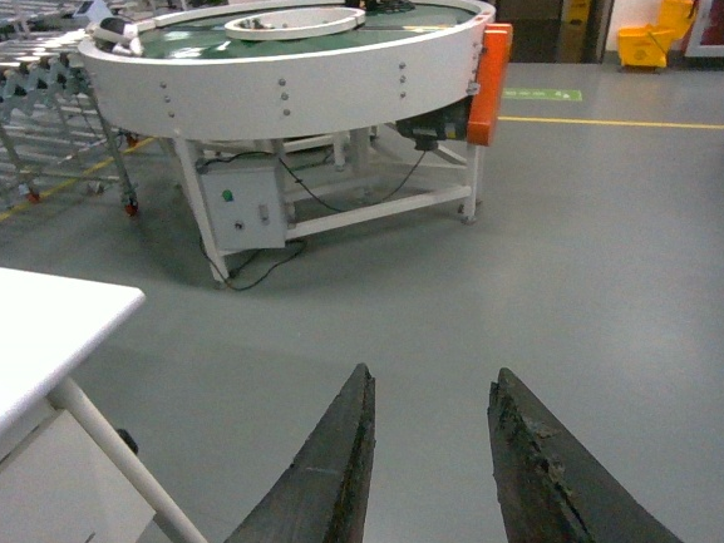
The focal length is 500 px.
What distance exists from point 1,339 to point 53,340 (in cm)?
6.7

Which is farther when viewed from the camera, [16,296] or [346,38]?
[346,38]

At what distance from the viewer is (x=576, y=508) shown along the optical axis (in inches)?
2.50

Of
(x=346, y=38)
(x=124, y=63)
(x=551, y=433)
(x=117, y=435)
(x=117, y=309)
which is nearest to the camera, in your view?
(x=551, y=433)

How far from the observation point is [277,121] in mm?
1538

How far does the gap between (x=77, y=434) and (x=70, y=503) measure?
0.094 meters

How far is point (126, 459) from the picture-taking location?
773 millimetres

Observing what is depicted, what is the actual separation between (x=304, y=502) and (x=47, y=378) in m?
0.574

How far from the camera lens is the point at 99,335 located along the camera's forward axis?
588mm

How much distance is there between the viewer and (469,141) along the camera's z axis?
1.896 meters

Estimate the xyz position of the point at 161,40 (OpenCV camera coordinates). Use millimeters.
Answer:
(-799, -920, 2022)

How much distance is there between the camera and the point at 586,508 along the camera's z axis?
6.3cm

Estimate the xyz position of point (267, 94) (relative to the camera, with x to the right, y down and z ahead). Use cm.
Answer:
(-27.8, -52.2, 149.8)

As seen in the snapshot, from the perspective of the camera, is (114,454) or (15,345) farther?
(114,454)

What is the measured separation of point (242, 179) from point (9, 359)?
1226 mm

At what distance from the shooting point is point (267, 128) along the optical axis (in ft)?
5.081

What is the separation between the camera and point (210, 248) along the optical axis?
185.9cm

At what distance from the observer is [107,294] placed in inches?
25.28

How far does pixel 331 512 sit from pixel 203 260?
2171mm

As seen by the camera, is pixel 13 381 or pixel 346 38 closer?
pixel 13 381

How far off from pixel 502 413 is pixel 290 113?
1.547 metres

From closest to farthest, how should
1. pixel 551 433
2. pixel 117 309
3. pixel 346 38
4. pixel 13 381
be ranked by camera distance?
pixel 551 433
pixel 13 381
pixel 117 309
pixel 346 38

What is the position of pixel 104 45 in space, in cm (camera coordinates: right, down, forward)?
(-95.0, -83.5, 187.8)
